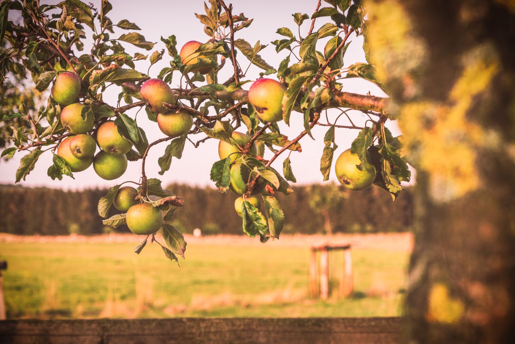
Operator: How much is the width of the small unripe apple at (267, 99)? I need it in centimeters.
Robot: 7 cm
Operator: What would a ruler say the red-blushed apple at (353, 172) is, lengthwise? I need it in centimeters.
Robot: 7 cm
Operator: Along its longest axis, how long is the green leaf at (115, 75)? I need it in centimeters.
Robot: 10 cm
